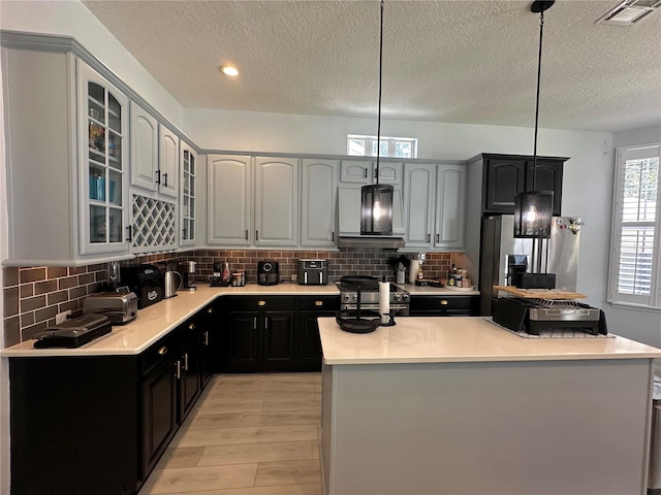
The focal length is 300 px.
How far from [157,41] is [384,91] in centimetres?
201

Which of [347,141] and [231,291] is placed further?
[347,141]

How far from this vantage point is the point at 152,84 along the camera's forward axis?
9.39 ft

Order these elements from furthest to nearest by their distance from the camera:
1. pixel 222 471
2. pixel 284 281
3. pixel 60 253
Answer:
1. pixel 284 281
2. pixel 222 471
3. pixel 60 253

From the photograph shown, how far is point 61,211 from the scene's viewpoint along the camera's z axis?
4.98 ft

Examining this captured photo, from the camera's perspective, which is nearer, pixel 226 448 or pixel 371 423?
pixel 371 423

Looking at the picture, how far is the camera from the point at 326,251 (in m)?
3.74

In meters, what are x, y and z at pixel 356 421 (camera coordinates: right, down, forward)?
(0.13, 0.89, 1.53)

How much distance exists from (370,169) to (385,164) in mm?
196

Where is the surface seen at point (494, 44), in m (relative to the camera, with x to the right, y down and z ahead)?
(1.24, -1.53, 2.27)

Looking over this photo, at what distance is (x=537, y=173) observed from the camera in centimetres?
341

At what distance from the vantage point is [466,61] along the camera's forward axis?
8.16 ft

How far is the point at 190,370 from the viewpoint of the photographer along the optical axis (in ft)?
8.00

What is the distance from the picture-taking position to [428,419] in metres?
1.58

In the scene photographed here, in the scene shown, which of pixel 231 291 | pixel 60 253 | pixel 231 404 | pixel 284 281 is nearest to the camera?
pixel 60 253

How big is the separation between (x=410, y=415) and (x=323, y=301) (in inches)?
71.3

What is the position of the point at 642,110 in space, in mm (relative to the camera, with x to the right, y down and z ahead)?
(3524, -1543, 3393)

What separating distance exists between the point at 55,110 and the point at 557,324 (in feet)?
9.88

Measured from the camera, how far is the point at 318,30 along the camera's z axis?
7.05 ft

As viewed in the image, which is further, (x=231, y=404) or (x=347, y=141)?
(x=347, y=141)

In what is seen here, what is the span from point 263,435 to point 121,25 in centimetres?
319

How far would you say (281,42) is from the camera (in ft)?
7.50

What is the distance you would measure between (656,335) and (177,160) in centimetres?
593
